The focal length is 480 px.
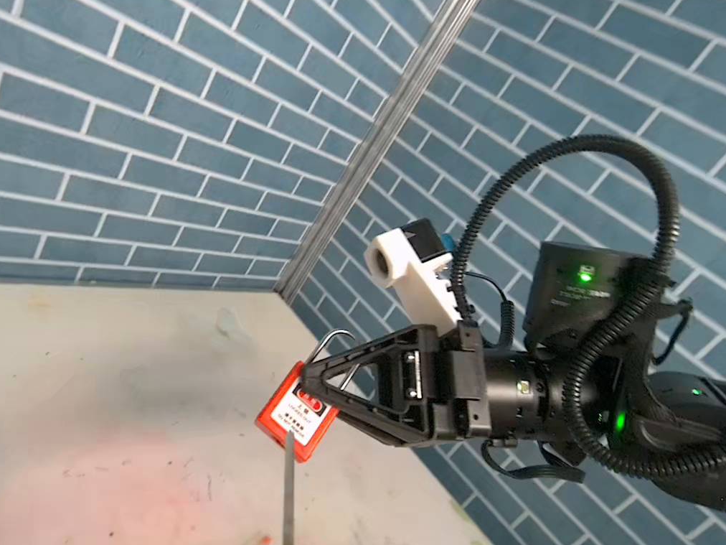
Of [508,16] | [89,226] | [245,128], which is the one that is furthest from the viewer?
[508,16]

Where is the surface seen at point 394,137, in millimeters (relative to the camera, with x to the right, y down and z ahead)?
(47, -217, 875)

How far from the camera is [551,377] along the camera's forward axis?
13.22 inches

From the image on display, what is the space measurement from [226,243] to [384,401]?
1.688 feet

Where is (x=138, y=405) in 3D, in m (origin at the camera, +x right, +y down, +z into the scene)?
(-0.240, 0.133, 0.478)

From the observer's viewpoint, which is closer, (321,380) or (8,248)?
(321,380)

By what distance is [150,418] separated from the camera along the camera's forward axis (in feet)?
1.557

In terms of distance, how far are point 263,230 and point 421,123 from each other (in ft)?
1.038

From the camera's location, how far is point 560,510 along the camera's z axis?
0.720m

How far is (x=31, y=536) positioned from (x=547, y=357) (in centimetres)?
38.8

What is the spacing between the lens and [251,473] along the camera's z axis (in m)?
0.507

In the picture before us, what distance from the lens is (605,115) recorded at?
722 millimetres

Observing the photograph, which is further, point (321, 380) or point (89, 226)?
point (89, 226)

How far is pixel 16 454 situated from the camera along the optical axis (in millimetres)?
354

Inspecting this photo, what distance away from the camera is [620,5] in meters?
0.722

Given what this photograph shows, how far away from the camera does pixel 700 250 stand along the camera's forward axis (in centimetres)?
66.7

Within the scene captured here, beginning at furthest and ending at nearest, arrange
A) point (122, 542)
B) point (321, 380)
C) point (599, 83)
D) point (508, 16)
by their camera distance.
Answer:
point (508, 16) > point (599, 83) > point (122, 542) > point (321, 380)

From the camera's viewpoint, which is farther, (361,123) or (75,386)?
(361,123)

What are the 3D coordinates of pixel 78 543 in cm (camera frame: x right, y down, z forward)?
(-22.1, 19.6, 33.5)

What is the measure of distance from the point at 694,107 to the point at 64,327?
31.24 inches

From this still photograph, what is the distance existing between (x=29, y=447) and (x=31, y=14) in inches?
14.08

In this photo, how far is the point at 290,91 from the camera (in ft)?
2.230

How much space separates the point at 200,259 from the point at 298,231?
213 mm
